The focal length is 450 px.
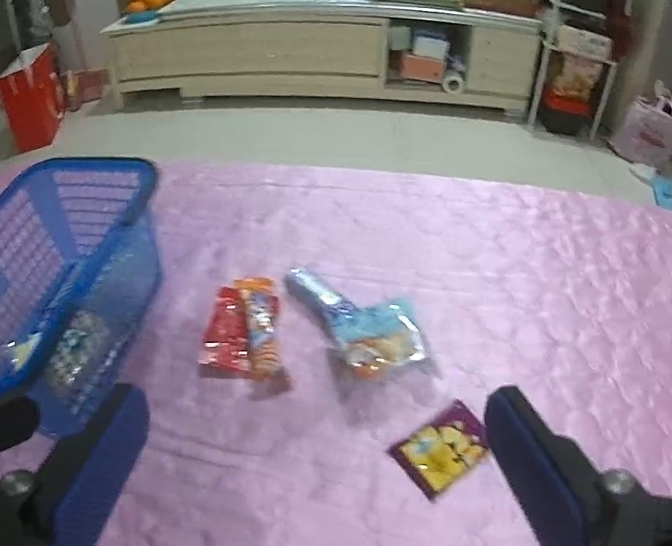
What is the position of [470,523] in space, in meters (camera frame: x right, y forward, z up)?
(0.102, 0.287, -0.186)

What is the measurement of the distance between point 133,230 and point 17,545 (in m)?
0.330

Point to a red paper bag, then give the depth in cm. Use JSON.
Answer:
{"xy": [28, 97], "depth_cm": 134.5}

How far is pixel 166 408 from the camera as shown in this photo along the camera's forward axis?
0.349 metres

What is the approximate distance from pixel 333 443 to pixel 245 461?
0.230ft

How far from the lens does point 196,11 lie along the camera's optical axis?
1.407 meters

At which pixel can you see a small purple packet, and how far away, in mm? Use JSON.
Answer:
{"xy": [446, 448], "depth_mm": 323}

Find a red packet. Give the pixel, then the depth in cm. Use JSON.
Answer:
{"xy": [223, 331], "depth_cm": 39.9}

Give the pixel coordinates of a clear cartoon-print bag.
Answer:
[380,342]

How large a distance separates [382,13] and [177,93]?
3.112ft

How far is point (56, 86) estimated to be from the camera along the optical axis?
1562mm

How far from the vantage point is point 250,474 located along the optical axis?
1.031 feet

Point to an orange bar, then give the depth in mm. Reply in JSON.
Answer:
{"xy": [261, 331], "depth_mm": 378}

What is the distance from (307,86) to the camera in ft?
5.322

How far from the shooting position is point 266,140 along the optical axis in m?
1.482

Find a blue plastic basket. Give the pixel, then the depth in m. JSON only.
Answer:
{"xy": [21, 273], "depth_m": 0.390}

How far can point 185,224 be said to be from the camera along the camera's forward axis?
0.514 meters

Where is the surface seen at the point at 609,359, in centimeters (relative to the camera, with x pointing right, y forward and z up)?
(27.4, 38.3, -8.7)

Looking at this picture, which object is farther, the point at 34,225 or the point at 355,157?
the point at 355,157

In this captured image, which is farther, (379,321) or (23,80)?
(23,80)

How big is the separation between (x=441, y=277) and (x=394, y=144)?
43.58 inches

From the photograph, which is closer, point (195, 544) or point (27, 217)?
point (195, 544)

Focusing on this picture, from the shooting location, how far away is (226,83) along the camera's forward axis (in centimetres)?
161.8
